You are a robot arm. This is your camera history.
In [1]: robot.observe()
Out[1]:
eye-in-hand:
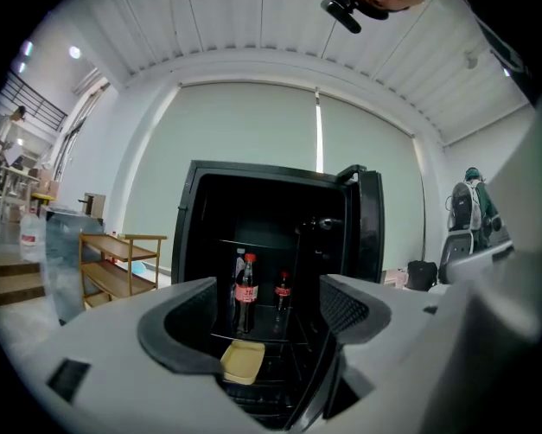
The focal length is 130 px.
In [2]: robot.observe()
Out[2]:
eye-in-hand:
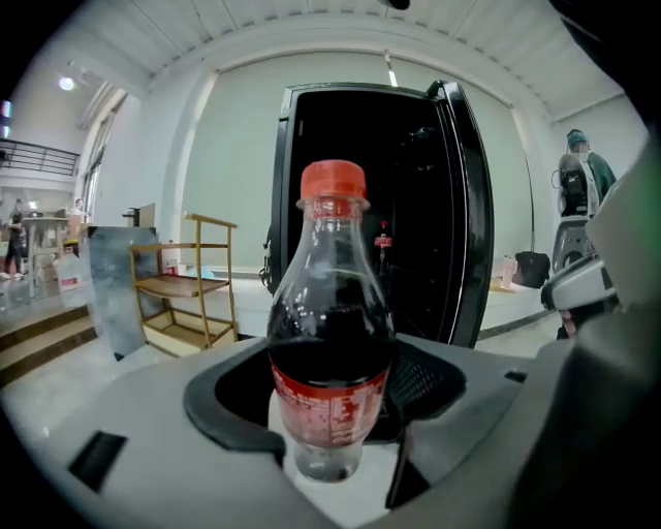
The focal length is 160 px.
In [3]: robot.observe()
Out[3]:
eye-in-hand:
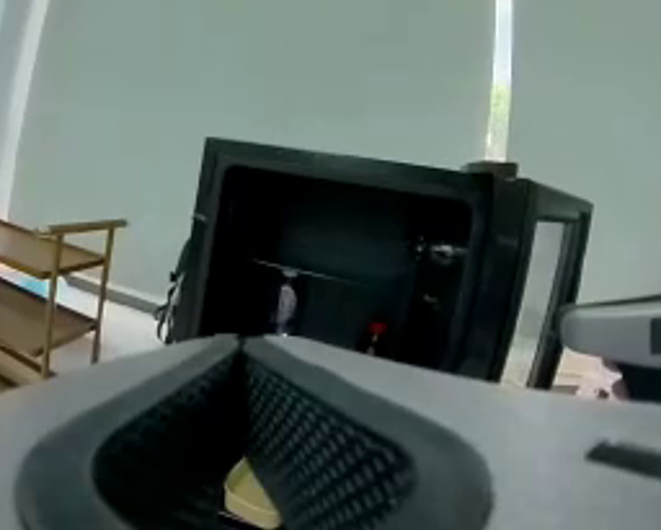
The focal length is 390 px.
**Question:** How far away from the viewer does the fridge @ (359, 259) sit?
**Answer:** Its depth is about 802 millimeters.

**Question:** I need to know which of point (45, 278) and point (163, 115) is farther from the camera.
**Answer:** It would be point (163, 115).

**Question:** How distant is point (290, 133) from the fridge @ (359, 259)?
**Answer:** Roughly 572 millimeters in a straight line.

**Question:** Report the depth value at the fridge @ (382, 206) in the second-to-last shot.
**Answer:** Close to 547 millimeters.

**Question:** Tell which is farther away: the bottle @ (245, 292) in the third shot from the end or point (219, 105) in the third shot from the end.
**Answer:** Point (219, 105) in the third shot from the end sits farther back.

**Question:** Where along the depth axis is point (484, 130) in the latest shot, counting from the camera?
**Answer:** The camera is 1143 millimeters from point (484, 130) in the latest shot.

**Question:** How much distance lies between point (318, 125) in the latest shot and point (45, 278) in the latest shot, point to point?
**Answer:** That's roughly 900 millimeters.

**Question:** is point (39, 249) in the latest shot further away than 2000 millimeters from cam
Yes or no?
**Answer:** no

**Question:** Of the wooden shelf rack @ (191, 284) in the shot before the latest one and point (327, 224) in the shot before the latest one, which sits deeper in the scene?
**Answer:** The wooden shelf rack @ (191, 284) in the shot before the latest one lies farther out.

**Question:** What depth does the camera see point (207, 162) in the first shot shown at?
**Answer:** Around 262 millimeters.

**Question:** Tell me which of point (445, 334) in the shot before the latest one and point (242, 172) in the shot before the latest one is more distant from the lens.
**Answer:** Probably point (242, 172) in the shot before the latest one.

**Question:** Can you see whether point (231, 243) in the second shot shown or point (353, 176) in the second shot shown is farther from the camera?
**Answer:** Point (231, 243) in the second shot shown, I'd say.

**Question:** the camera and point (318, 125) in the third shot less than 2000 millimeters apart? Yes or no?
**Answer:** yes

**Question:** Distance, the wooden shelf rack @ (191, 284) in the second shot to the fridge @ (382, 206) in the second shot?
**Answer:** Just about 1007 millimeters.

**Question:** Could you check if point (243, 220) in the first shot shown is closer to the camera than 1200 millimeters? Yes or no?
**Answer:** yes

